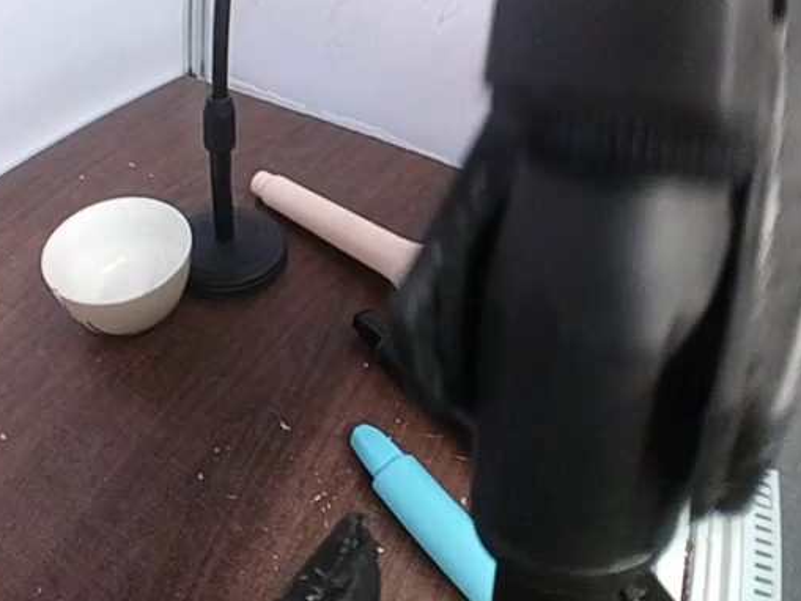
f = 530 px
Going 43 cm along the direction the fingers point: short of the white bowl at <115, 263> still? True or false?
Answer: False.
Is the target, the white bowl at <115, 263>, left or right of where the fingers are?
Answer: Left.
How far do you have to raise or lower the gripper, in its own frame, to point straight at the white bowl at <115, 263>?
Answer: 6.0 cm down.
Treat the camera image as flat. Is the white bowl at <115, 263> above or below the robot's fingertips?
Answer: Above.
